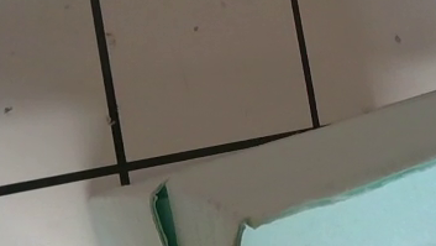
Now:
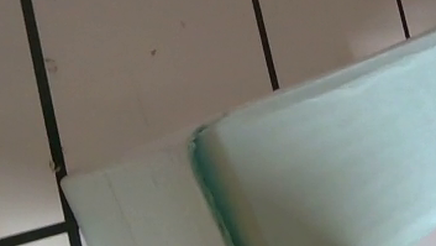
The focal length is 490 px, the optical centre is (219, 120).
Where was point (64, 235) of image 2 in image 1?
[116, 175]
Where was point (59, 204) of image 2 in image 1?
[113, 149]
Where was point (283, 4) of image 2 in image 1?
out of view
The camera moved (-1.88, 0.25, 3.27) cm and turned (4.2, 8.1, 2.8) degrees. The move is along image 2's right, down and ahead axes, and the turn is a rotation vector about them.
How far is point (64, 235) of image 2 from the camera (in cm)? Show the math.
In image 1: (116, 175)
Lens distortion: small
With the camera's turn undone = (116, 175) rotated by (-4.2, -8.1, -2.8) degrees = (43, 222)
Parallax in x = 43 - 64 = -21 px
Pixels from centre = 43 - 219 = -176 px
Depth = (focal length · move right - pixels from centre · move ahead) / parallax = (490 · (-1.88) - (-176) · 3.27) / (-21) = (-921.2 - (-575.52)) / (-21) = -345.68 / (-21) = 16.5 cm
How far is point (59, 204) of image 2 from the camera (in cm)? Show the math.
In image 1: (113, 149)
Lens distortion: small
With the camera's turn undone = (113, 149) rotated by (-4.2, -8.1, -2.8) degrees = (39, 194)
Parallax in x = 39 - 59 = -20 px
Pixels from centre = 39 - 219 = -180 px
Depth = (focal length · move right - pixels from centre · move ahead) / parallax = (490 · (-1.88) - (-180) · 3.27) / (-20) = (-921.2 - (-588.6)) / (-20) = -332.6 / (-20) = 16.6 cm
